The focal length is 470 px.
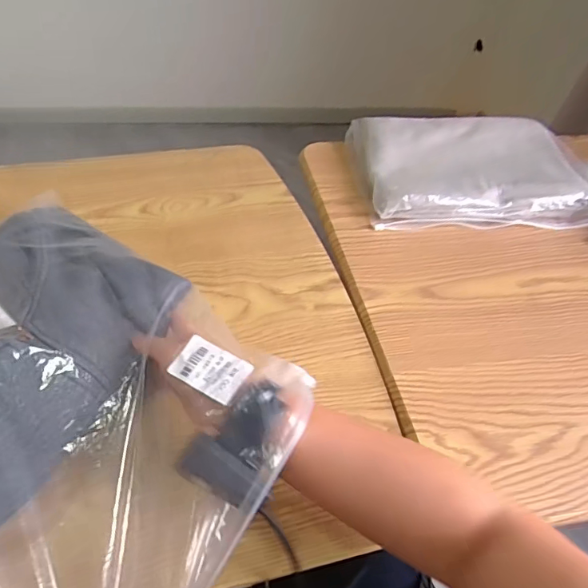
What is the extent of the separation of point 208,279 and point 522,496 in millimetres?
394

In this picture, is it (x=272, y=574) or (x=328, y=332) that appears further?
(x=328, y=332)

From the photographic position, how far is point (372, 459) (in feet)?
1.136

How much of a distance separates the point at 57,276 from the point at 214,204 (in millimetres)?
277

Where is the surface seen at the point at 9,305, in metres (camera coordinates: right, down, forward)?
(-0.249, 0.011, 0.382)

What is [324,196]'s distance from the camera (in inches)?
27.33

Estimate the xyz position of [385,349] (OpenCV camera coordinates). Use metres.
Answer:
(0.097, 0.065, 0.534)

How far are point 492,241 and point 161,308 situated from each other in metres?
0.467

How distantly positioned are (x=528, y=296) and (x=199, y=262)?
16.22 inches

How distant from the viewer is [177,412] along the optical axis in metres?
0.384

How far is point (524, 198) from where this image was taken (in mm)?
692

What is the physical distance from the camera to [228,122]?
2.597 metres

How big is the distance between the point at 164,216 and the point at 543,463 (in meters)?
0.515

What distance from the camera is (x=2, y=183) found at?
628mm

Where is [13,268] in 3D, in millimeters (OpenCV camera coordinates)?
(-263, -22, 413)

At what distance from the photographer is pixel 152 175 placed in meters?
0.684

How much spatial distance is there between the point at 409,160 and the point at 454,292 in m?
0.213

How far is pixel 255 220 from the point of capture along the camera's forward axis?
0.644m

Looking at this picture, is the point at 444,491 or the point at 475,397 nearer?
the point at 444,491

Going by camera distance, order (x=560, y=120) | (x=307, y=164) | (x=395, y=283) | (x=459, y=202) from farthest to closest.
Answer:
(x=560, y=120)
(x=307, y=164)
(x=459, y=202)
(x=395, y=283)

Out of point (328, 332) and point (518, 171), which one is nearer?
point (328, 332)

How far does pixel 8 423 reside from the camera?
33.2 centimetres

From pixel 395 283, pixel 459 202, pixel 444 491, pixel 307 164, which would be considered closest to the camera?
pixel 444 491
